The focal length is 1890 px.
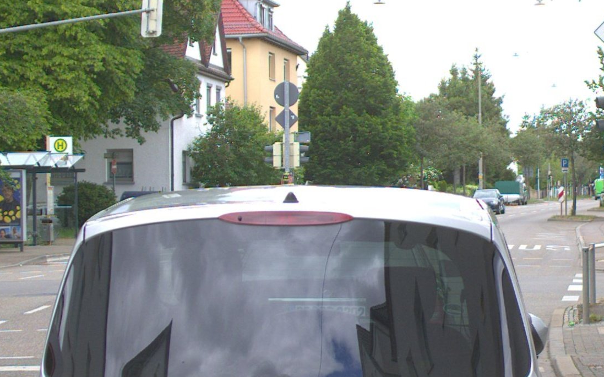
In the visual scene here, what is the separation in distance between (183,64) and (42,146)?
9168mm

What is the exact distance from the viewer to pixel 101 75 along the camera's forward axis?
204 feet

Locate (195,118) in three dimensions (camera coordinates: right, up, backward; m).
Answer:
(-4.50, 2.93, -80.16)

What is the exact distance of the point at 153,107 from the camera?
6905 cm

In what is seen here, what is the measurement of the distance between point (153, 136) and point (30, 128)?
8.42 meters

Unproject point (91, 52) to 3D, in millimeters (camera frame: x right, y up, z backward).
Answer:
(-6895, 4441, -62256)

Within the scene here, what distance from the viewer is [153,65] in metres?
65.6

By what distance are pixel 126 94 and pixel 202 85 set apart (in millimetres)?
9404

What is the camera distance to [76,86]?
61894 mm

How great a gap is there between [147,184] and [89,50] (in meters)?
17.7

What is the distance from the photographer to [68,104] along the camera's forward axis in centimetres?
6359

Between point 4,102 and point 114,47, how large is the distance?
10.9 meters

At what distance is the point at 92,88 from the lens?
62263mm

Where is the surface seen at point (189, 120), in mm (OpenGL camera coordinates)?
(-4711, 2833, -79563)

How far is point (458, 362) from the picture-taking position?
15.9 ft

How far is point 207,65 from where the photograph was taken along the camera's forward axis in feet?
247

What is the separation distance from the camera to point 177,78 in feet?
230
